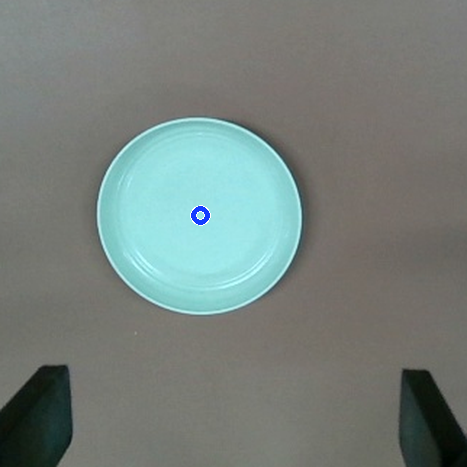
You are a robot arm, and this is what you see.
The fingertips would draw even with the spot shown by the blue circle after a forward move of 403 mm.
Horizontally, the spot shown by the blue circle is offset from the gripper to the left.
